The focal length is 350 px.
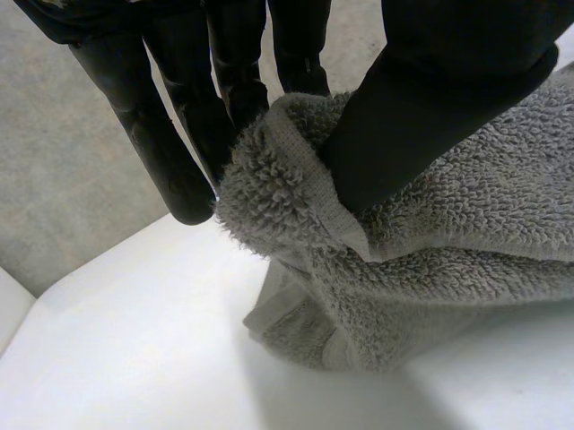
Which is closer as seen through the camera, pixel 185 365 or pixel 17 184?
pixel 185 365

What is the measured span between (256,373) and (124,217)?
500 mm

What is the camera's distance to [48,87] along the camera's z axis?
54.0cm

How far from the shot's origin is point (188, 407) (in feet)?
0.797

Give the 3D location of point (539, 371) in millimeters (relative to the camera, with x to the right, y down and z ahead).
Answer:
(113, 69, 157)

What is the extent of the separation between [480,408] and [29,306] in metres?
0.681

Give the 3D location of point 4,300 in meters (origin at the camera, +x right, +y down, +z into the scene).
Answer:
(-0.446, 0.130, 0.548)

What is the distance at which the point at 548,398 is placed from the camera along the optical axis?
0.147 m

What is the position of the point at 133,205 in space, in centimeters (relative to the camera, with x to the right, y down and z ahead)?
(-28.2, -2.3, 63.9)

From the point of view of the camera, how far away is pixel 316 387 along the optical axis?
207 millimetres

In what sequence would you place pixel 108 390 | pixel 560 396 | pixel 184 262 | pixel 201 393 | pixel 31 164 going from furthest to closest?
pixel 31 164, pixel 184 262, pixel 108 390, pixel 201 393, pixel 560 396

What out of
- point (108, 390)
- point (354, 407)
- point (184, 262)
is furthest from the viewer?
point (184, 262)

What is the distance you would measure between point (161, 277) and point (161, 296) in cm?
4.8

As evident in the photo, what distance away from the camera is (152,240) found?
1.898ft

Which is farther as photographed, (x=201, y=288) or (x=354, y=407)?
(x=201, y=288)

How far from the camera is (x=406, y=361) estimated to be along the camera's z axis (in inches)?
7.42

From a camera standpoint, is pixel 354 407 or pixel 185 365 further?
pixel 185 365

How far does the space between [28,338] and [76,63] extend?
0.415m

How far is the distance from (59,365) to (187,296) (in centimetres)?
16.3

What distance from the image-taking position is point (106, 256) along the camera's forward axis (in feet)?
2.044

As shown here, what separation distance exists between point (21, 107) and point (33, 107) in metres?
0.015

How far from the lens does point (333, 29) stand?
2.116 feet

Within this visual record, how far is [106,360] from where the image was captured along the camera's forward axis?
34.2 cm
